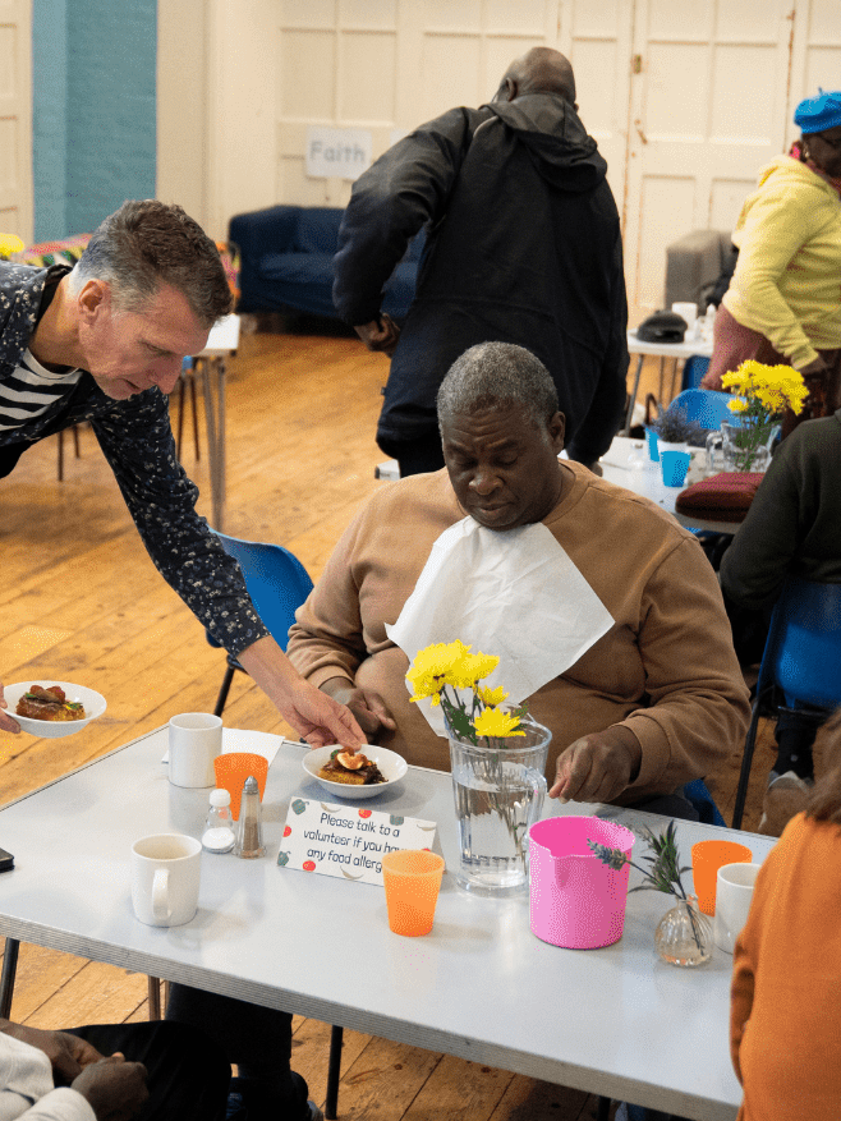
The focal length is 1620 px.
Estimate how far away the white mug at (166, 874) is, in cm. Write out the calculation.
Endpoints: (166, 833), (166, 926)
True size ≈ 10.6 cm
Size in pixels = 926 - 833 = 93 px
Depth = focal length * true size / size in pixels = 1620 * 10.6 / 93 = 184.6 cm
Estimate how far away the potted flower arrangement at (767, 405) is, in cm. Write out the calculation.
Endpoints: (754, 360), (754, 471)
True size ≈ 27.9 cm
Size in pixels = 471 - 360 = 111 px
Depth = focal length * true size / size in pixels = 1620 * 27.9 / 111 = 407.2 cm
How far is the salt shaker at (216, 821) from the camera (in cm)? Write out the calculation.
Endpoints: (226, 791), (213, 853)
True size ≈ 8.3 cm
Size in pixels = sqrt((226 - 213)^2 + (853 - 791)^2) = 63 px
Depth = focal length * true size / size in pixels = 1620 * 8.3 / 63 = 213.4 cm
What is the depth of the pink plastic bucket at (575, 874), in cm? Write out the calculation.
Endpoints: (581, 816), (581, 949)
True size ≈ 15.0 cm
Size in pixels = 949 - 816 = 133 px
Depth = focal length * true size / size in pixels = 1620 * 15.0 / 133 = 182.7 cm
